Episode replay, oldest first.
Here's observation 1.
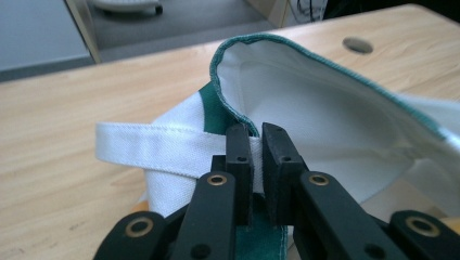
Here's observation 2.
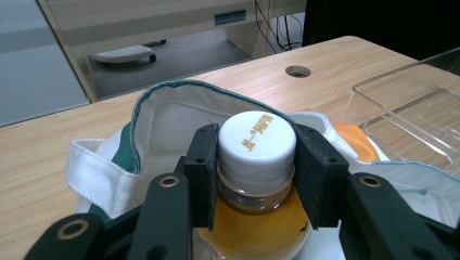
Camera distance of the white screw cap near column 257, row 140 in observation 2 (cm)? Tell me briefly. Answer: It's about 8.0 cm away.
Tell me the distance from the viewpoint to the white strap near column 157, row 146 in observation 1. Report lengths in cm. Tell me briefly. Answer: It's 12.0 cm away.
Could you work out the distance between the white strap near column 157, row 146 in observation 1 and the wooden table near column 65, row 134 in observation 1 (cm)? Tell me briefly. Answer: roughly 17.0 cm
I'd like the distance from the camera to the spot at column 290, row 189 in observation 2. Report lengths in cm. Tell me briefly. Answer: 8.8 cm or so.
